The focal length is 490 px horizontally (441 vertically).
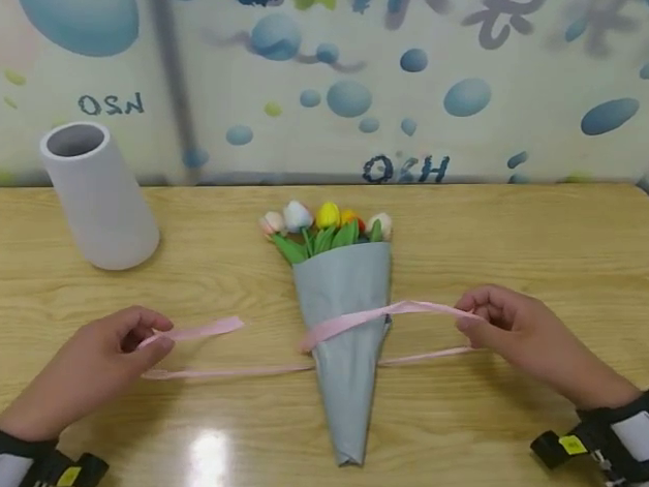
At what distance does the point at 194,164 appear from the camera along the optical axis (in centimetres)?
68.5

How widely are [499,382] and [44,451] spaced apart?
428mm

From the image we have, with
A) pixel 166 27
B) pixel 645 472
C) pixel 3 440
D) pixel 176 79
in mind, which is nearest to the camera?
pixel 3 440

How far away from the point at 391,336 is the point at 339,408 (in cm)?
11.6

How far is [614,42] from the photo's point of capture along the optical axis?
56.5cm

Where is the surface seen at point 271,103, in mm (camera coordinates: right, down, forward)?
(-69, -204, 624)

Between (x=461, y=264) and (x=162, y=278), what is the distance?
0.38 metres

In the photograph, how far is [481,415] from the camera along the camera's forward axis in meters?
0.52

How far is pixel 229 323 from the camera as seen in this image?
565 mm

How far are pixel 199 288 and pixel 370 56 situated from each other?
37.4cm

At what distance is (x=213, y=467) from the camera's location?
0.47 metres

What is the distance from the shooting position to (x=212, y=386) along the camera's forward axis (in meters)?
0.51

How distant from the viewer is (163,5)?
1.592 ft

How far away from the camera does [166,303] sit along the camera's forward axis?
22.50 inches

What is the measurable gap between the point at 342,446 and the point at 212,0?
51.4 cm

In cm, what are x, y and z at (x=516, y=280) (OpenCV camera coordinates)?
(23.7, 5.0, 63.2)

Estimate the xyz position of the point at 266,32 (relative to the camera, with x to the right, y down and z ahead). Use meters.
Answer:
(-0.067, -0.272, 0.545)

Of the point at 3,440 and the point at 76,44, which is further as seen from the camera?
the point at 76,44

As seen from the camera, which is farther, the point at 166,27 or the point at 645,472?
the point at 166,27

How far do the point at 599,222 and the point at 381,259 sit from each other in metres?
0.34

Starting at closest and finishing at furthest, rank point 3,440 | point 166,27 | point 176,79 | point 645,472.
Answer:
1. point 3,440
2. point 645,472
3. point 166,27
4. point 176,79

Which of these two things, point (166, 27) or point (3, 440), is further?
point (166, 27)

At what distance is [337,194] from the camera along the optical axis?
73.0 centimetres
